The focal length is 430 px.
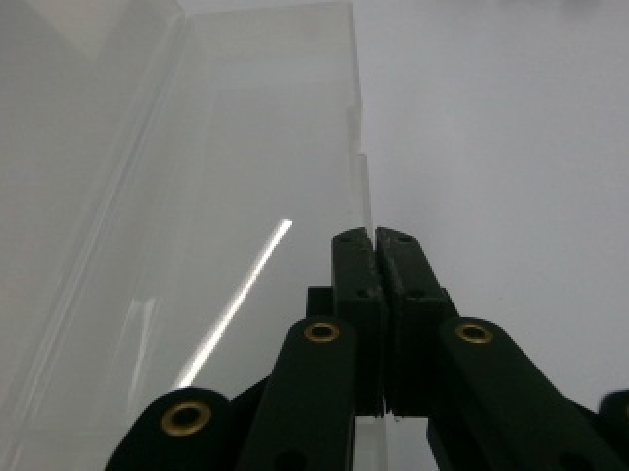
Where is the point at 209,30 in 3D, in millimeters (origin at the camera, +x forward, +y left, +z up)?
(283, 68, 135)

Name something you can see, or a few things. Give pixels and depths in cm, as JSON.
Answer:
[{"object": "case", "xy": [209, 196], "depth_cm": 21.3}]

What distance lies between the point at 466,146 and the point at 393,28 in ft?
0.34

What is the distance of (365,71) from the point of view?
0.774 feet

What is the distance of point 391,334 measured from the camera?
0.08 meters

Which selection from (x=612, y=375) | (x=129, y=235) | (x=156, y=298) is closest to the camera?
(x=612, y=375)

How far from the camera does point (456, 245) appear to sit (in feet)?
0.57

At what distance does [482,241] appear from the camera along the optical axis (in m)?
0.17

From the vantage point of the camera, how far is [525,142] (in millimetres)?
194

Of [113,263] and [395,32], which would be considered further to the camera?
[395,32]

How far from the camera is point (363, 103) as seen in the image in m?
0.22

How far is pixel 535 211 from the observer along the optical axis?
0.574ft

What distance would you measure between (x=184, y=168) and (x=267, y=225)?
0.202 ft

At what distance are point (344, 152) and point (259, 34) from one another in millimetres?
119

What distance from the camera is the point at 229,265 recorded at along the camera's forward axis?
7.48 inches

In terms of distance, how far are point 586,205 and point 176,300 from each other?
0.582ft

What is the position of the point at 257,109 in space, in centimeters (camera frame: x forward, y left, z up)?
(24.1, 3.2, 7.1)

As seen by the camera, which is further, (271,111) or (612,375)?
(271,111)
